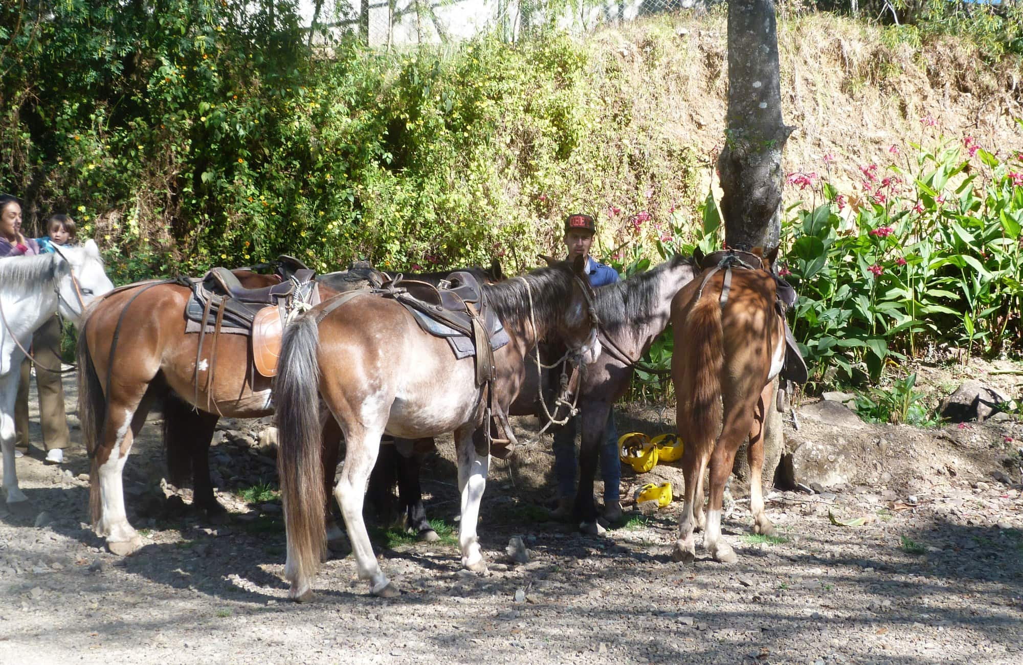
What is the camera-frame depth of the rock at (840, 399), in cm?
714.5
